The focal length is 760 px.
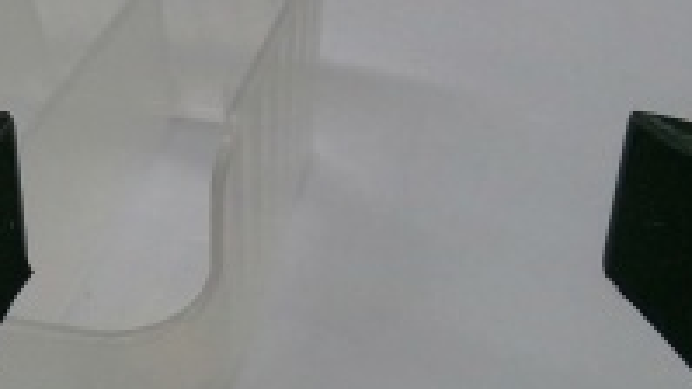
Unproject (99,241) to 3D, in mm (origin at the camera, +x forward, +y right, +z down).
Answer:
(246, -82, 16)

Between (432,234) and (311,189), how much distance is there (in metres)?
0.044

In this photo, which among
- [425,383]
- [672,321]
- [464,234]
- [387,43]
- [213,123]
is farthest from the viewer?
[387,43]

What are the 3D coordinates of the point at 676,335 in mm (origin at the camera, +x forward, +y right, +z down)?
(97, 39, 16)

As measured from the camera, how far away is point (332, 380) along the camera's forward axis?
0.214 meters

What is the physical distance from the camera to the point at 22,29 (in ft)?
0.865

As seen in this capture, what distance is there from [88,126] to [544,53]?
0.189m

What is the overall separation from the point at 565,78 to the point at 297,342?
6.24 inches

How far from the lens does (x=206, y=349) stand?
0.182m

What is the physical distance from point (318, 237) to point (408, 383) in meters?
0.058

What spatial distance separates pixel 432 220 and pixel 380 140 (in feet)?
0.138

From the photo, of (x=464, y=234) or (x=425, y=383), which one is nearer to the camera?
(x=425, y=383)

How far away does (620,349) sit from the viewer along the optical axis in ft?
0.730

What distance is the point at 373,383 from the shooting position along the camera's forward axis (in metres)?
0.214

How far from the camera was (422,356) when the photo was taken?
0.723 feet

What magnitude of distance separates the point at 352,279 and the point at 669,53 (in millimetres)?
171

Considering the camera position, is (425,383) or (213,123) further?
(213,123)

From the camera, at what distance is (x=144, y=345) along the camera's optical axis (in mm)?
161

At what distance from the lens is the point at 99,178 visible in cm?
23.8

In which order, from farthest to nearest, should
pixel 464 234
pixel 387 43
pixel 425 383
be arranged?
pixel 387 43, pixel 464 234, pixel 425 383

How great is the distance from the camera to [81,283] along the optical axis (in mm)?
235

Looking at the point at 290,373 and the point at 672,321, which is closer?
the point at 672,321

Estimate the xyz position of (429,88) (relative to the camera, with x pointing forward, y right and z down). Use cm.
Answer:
(30.4, 3.2, -4.2)
